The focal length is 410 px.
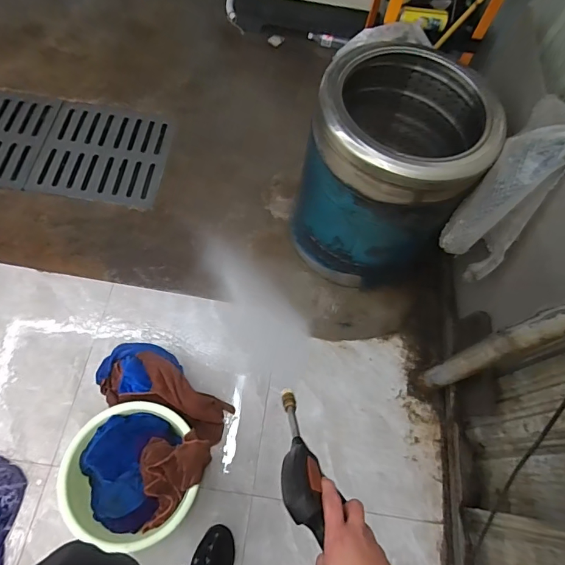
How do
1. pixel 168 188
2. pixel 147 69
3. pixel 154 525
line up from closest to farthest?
pixel 154 525 < pixel 168 188 < pixel 147 69

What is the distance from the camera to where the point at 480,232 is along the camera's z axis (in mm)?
1043

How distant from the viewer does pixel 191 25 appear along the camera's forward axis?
82.25 inches

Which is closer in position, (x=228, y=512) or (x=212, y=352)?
(x=228, y=512)

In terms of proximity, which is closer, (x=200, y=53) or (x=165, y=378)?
(x=165, y=378)

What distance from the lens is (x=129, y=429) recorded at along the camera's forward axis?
3.788 ft

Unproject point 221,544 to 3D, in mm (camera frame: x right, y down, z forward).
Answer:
(-168, 718, 1132)

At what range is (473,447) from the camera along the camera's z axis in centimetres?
134.1

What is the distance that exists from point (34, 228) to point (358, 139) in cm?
120.9

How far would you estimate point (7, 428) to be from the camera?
3.967ft

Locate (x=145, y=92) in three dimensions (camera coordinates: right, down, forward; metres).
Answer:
(-0.617, -0.856, 1.867)

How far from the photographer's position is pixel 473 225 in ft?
3.421

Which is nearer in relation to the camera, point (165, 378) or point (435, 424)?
point (165, 378)

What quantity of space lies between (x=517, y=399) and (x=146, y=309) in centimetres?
114.8

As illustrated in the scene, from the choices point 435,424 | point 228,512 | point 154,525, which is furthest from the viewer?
point 435,424

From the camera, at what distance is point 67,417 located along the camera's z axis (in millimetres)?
1256

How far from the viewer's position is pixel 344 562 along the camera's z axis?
417 mm

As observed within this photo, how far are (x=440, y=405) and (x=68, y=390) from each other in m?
1.189

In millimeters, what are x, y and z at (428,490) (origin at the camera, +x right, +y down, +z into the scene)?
(462, 659, 1310)

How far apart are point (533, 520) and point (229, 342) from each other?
963 mm

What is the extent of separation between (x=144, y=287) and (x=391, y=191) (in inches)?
34.65

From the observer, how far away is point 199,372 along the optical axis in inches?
54.31

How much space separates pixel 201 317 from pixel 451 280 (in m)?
0.862
